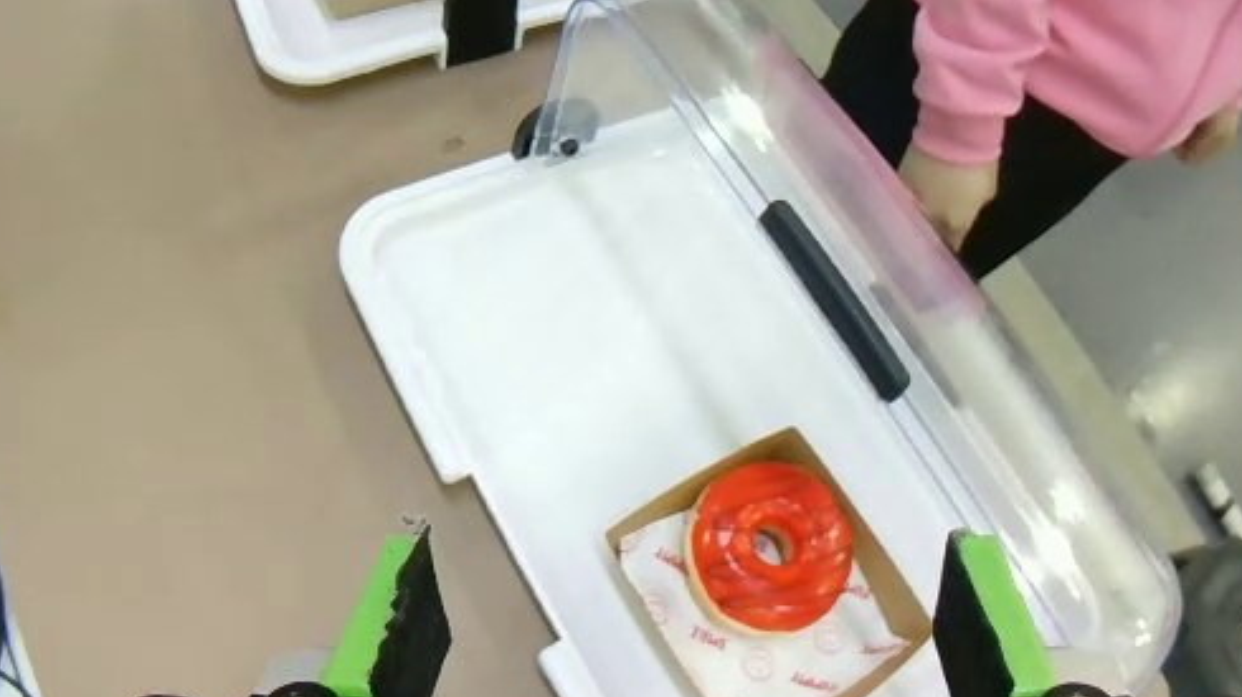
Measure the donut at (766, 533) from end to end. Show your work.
Real size ≈ 9.1 cm
Edge pixels: (769, 462), (769, 632)
Size in the image = 632 - 462 = 170 px
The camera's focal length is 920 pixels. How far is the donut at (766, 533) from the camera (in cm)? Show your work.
Distance from the camera = focal length × real size / size in the image = 920 × 9.1 / 170 = 49.2 cm
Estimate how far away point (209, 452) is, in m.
0.45
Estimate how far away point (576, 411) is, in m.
0.51
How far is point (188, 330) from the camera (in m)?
0.48
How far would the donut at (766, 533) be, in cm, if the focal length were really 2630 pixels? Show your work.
Distance from the camera = focal length × real size / size in the image = 2630 × 9.1 / 170 = 140.8 cm
